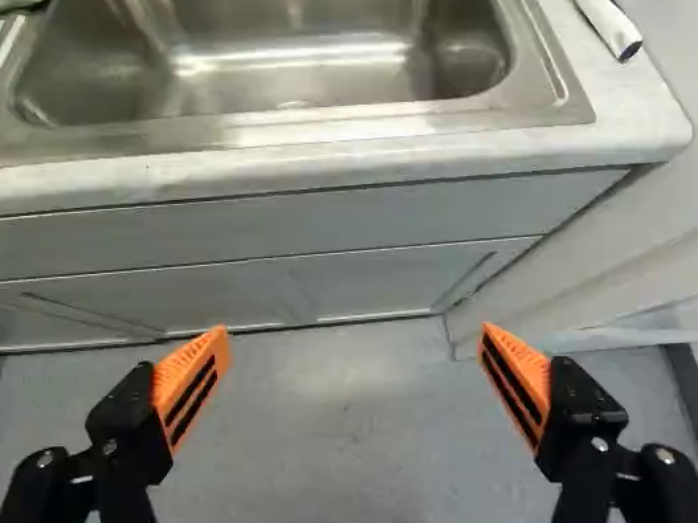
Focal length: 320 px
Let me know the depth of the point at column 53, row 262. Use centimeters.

About 39.9 centimeters.

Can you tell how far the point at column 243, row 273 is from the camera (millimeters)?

About 507 millimeters.

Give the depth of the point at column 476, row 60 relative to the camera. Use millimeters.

About 412 millimeters.

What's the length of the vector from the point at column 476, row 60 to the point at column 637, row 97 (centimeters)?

About 19.2 centimeters.

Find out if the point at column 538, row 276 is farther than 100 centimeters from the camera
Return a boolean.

False

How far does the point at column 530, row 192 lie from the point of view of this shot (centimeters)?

About 34.9 centimeters.

